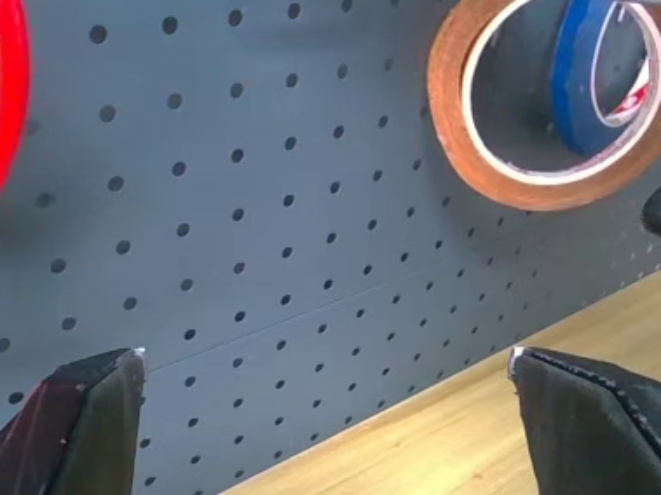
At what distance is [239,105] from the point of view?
0.840 feet

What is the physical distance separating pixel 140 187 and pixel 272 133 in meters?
0.058

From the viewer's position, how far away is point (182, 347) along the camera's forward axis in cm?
28.7

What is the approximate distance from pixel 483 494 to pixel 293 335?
5.14 inches

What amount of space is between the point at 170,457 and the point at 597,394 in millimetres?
262

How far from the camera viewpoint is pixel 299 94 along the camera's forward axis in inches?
10.71

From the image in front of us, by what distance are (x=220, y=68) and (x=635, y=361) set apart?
0.334 m

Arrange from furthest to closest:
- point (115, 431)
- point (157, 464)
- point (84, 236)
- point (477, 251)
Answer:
1. point (477, 251)
2. point (157, 464)
3. point (84, 236)
4. point (115, 431)

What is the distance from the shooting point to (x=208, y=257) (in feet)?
0.908

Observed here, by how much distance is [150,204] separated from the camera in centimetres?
24.8

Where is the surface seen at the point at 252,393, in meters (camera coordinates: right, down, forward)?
(-0.038, 0.071, 0.327)

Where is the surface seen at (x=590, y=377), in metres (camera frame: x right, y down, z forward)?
(0.033, 0.017, 0.088)

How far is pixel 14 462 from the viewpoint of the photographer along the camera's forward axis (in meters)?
0.066

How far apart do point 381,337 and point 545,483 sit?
0.908 feet

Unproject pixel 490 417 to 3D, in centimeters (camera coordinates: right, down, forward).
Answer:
(9.2, 9.9, 39.8)

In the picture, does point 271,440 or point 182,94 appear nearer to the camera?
point 182,94

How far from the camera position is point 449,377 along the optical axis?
0.427 m

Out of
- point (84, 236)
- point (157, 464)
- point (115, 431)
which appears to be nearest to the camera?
point (115, 431)

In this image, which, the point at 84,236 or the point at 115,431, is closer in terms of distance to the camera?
the point at 115,431

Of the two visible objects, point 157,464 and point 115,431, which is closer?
point 115,431

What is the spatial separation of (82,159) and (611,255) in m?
0.397

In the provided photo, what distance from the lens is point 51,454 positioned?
67 millimetres

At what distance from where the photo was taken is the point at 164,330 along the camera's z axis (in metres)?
0.277
